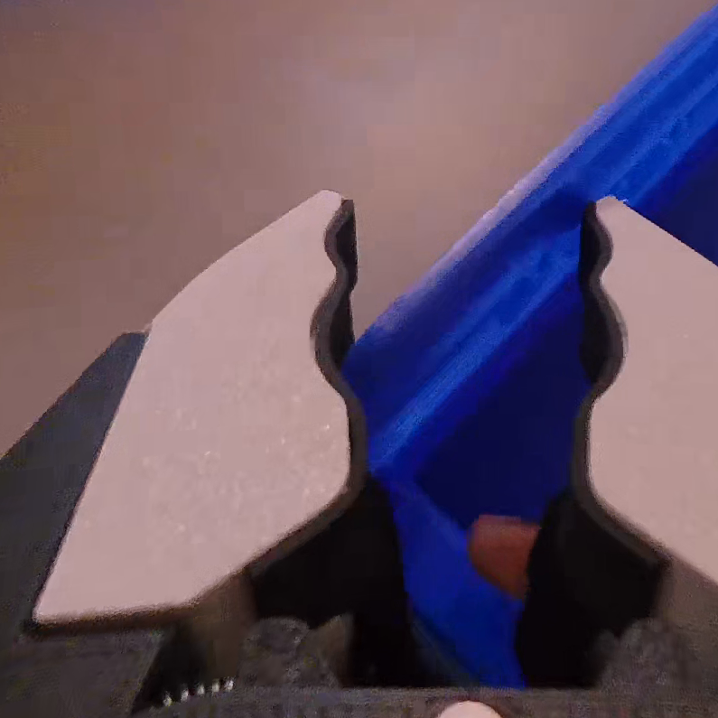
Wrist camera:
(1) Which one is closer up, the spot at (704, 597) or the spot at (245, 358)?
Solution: the spot at (704, 597)
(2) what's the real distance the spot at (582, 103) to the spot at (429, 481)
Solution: 139 millimetres
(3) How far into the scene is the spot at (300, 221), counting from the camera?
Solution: 116 millimetres
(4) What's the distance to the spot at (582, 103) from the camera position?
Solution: 235 millimetres
